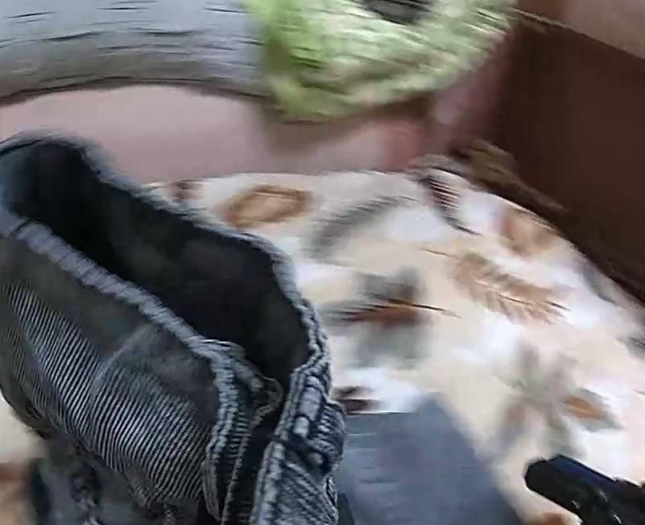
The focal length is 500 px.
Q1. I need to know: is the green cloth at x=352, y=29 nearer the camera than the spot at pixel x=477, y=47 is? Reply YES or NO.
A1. YES

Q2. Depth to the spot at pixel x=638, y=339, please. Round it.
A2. From the viewpoint of this photo, the spot at pixel x=638, y=339 is 54 cm away.

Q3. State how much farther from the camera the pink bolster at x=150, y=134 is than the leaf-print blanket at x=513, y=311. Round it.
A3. Along the optical axis, the pink bolster at x=150, y=134 is offset behind the leaf-print blanket at x=513, y=311 by 16 cm.

